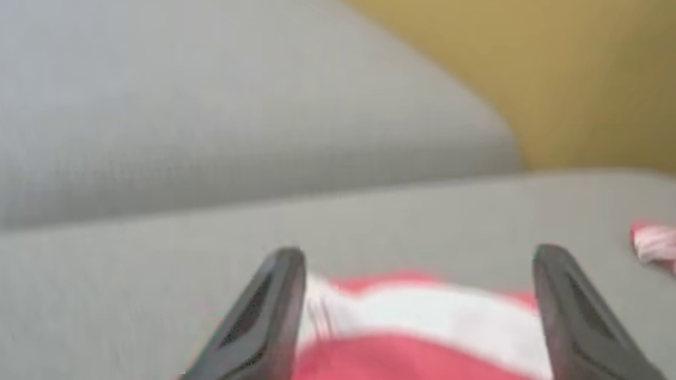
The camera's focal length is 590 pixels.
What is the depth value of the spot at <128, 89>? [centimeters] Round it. approximately 55 cm
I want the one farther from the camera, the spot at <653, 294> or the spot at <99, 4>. the spot at <99, 4>
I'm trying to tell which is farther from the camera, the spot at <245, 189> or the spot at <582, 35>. the spot at <582, 35>
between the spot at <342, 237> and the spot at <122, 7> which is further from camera the spot at <122, 7>
